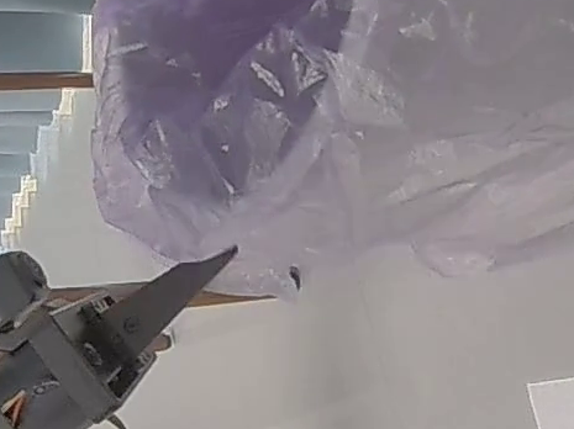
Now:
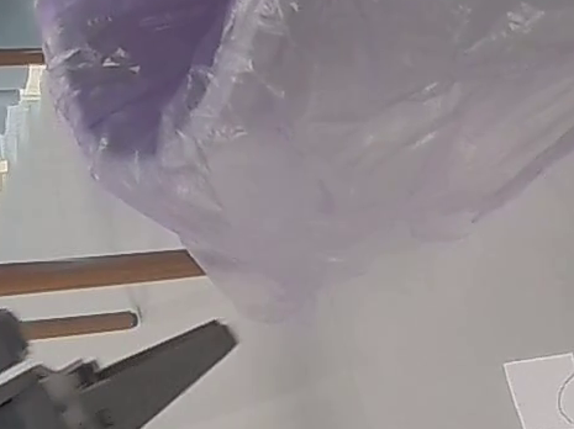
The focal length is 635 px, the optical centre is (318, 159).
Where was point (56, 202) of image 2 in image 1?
[80, 222]
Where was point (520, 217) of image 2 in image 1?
[559, 248]
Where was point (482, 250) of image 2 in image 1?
[521, 280]
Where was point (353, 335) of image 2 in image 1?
[391, 361]
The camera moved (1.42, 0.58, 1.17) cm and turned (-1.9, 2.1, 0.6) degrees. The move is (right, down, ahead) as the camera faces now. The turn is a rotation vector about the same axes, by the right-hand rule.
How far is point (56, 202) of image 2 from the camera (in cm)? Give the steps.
In image 1: (80, 222)
Lens distortion: too large to triangulate
Depth by eye ≈ 121.2 cm
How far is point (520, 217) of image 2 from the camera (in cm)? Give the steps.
In image 1: (559, 248)
Lens distortion: too large to triangulate
Depth by eye ≈ 36.8 cm
